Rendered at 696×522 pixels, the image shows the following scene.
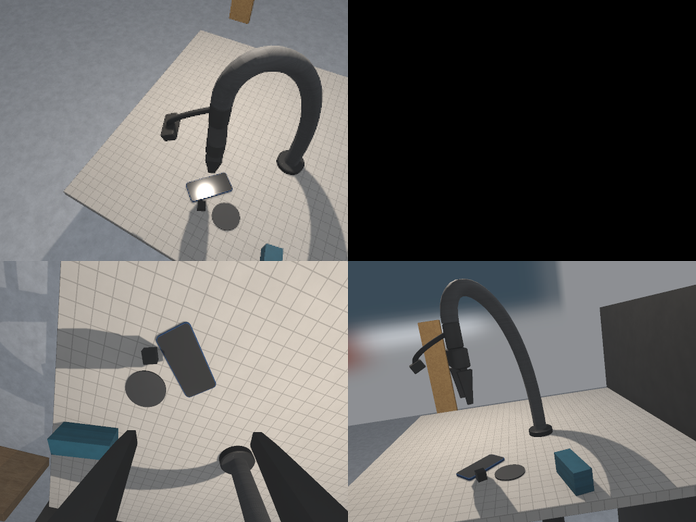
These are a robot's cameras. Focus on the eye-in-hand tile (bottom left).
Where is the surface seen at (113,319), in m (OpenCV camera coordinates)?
(-0.109, -0.131, 0.304)

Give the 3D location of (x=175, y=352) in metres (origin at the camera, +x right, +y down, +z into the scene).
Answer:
(0.004, -0.075, 0.321)

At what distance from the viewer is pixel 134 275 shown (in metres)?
0.27

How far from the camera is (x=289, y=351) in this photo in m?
0.32

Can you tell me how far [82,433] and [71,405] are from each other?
0.07 m

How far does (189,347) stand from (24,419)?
75.60 inches

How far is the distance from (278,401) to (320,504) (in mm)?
335

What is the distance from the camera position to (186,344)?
313mm

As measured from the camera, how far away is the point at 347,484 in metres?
0.50

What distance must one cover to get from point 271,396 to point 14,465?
7.386ft

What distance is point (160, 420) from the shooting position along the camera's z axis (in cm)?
41.1

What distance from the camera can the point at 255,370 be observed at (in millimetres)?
341

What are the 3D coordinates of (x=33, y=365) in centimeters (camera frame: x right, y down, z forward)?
(-108.7, -20.4, 133.3)

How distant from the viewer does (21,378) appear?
1390 mm

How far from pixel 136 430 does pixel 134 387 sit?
0.400 ft

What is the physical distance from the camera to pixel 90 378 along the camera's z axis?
0.36 meters

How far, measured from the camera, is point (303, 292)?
272 millimetres
